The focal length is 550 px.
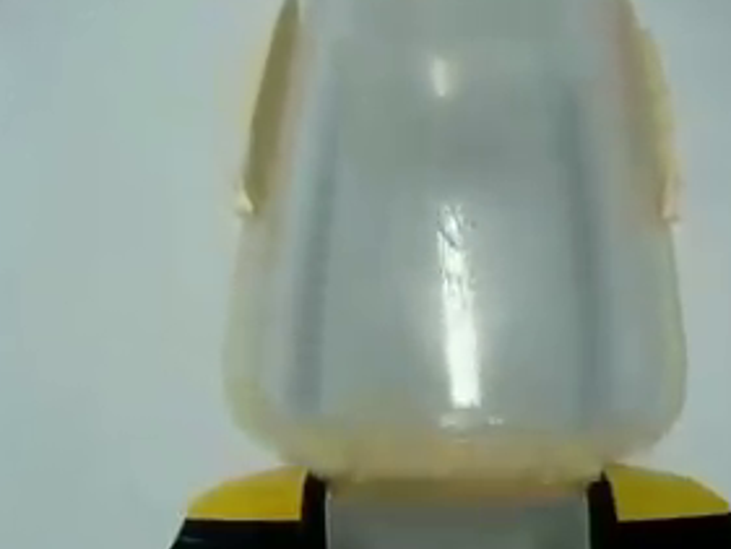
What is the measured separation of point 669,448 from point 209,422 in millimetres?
167

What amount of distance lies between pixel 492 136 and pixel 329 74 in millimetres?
72

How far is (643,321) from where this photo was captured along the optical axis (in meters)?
0.181

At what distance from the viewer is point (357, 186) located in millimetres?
201

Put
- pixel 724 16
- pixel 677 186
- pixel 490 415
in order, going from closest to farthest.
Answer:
pixel 490 415 < pixel 677 186 < pixel 724 16

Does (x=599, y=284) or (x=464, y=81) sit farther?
(x=464, y=81)

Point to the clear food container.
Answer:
(451, 199)

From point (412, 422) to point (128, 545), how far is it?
0.126m

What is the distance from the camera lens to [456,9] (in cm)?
21.1

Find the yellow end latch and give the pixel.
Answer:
(456, 493)

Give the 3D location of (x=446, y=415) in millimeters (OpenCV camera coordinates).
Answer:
(25, 46, 175)

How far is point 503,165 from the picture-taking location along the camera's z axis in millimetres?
196

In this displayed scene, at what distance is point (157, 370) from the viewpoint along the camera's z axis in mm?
205

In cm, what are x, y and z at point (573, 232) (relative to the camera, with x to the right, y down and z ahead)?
(7.4, -1.4, 18.8)

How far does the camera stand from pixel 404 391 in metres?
0.179

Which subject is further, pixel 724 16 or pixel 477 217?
pixel 724 16

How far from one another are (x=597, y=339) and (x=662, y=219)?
5.6 cm

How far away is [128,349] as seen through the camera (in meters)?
0.209

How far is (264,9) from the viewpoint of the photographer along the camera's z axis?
0.838 ft
